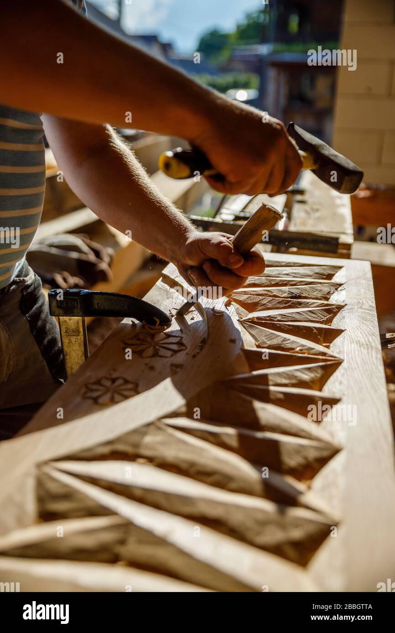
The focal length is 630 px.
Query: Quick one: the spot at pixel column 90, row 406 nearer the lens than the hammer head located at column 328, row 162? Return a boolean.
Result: True
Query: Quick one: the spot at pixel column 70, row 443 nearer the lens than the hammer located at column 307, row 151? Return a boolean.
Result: True
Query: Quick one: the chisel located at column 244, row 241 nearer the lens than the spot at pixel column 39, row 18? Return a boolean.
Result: False
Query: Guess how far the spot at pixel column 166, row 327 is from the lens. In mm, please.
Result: 847
